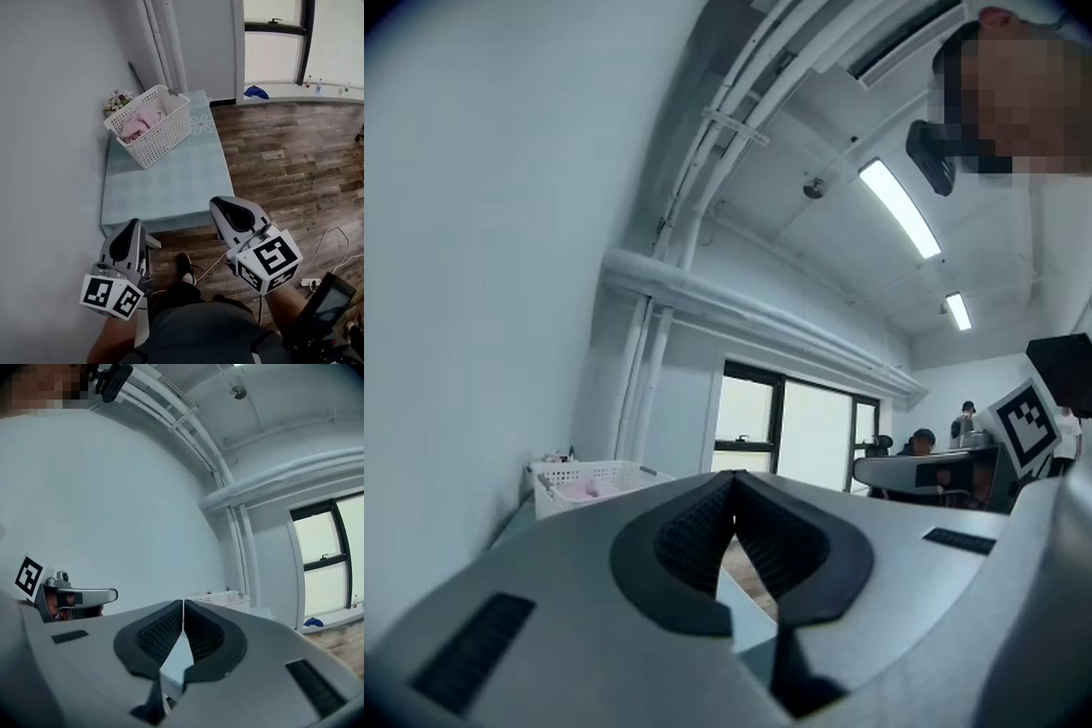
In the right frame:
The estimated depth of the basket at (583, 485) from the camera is 20.7 in.
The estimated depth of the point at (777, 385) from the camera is 104.2 in.
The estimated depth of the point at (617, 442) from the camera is 52.0 in.
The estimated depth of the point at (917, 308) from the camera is 122.2 in.
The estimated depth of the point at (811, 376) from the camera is 102.7 in.
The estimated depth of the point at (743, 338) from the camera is 86.1 in.
